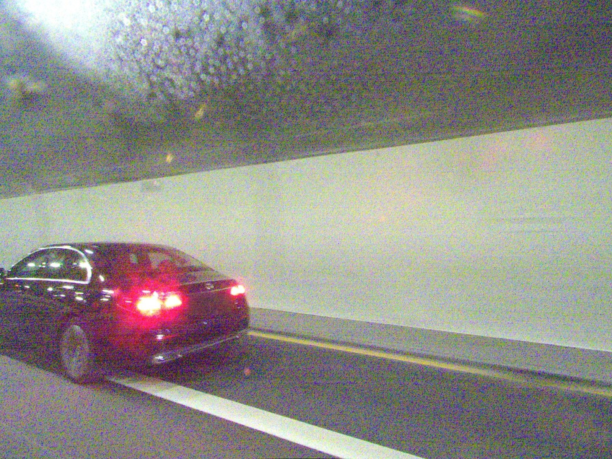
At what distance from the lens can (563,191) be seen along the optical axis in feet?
17.8

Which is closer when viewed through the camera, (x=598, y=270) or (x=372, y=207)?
(x=598, y=270)

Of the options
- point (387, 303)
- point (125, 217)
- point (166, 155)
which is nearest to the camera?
point (387, 303)

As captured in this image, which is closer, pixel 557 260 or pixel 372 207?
pixel 557 260

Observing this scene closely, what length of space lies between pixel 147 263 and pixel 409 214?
4.40m

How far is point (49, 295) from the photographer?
4278 mm

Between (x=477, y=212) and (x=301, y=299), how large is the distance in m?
3.58

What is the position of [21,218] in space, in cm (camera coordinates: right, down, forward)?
(-1086, -39, 1426)

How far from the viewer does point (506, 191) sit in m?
5.79

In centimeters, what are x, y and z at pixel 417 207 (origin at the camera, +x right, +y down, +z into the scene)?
(191, -37, 649)

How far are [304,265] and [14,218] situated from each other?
43.8 ft

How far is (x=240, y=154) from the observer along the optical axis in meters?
8.19

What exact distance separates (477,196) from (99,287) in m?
5.43

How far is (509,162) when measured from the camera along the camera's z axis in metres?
5.70

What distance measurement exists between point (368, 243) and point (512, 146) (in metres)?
2.76

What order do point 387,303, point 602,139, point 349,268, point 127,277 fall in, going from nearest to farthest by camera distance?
point 127,277, point 602,139, point 387,303, point 349,268

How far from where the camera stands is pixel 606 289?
510cm

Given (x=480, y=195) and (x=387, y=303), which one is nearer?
(x=480, y=195)

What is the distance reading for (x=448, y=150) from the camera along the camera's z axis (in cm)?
609

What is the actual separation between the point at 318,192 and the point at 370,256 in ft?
5.26

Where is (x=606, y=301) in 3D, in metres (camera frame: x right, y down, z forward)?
(4.03, 0.94, 5.07)

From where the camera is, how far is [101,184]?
11125mm

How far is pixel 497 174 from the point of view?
582 centimetres
